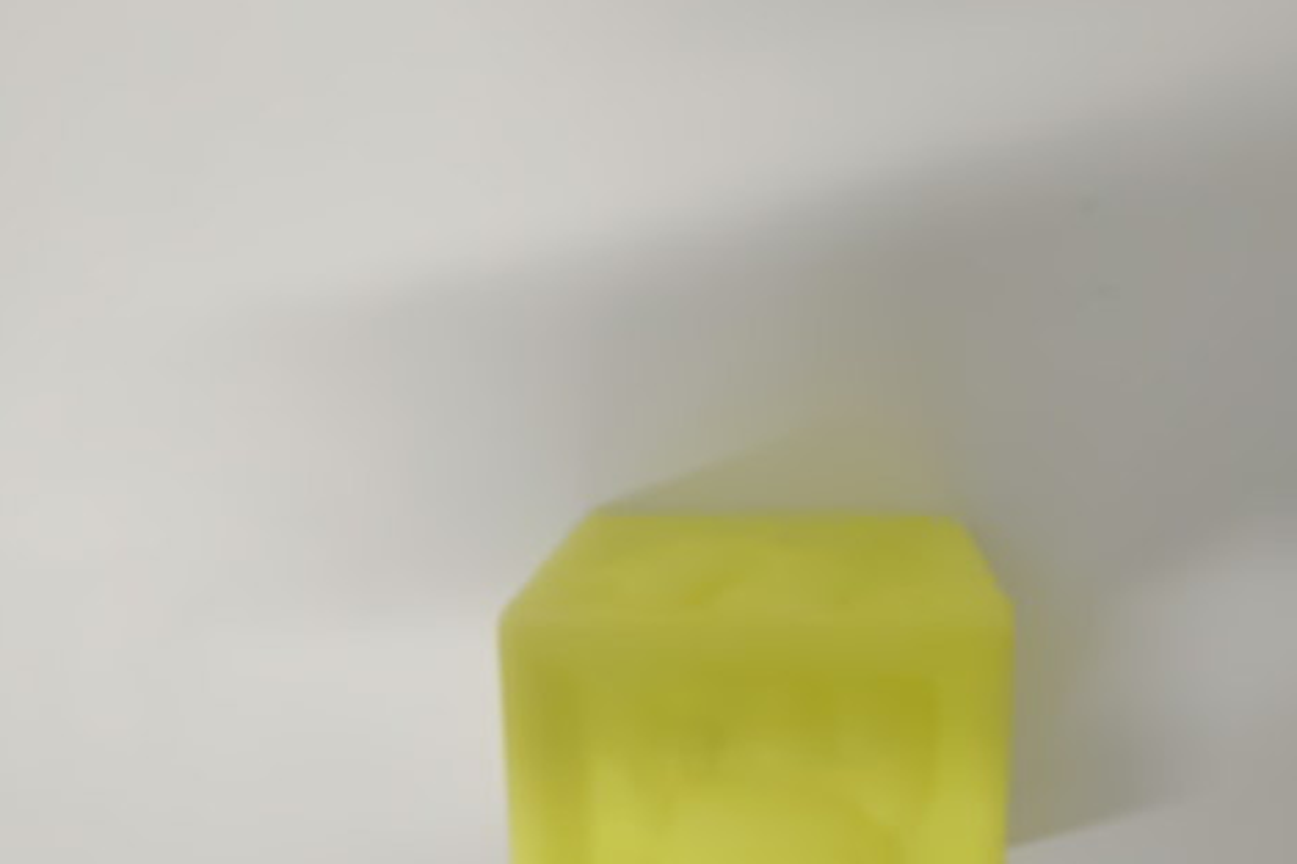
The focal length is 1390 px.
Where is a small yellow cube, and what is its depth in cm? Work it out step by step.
Position in the image: (763, 702)
Edge pixels: (508, 785), (1002, 796)
Size in the image = sqrt((1002 - 508)^2 + (796 - 785)^2) = 494 px
Actual size: about 5.4 cm
Depth = focal length * actual size / size in the image = 1390 * 5.4 / 494 = 15.2 cm
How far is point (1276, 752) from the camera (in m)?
0.20
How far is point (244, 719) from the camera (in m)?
0.20
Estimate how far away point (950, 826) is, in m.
0.15
